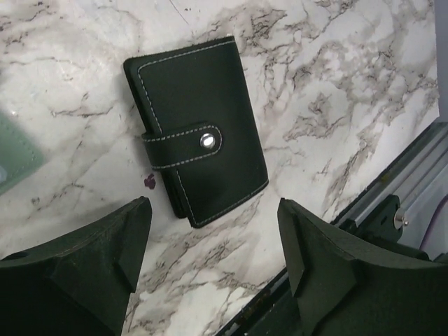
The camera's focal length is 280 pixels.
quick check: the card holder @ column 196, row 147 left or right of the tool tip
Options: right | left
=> left
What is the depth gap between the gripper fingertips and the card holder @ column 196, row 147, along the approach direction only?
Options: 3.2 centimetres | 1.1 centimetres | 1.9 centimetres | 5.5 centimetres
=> 3.2 centimetres
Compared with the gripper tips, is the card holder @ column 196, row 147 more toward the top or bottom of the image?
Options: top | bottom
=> top
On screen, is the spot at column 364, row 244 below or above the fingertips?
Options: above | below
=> below
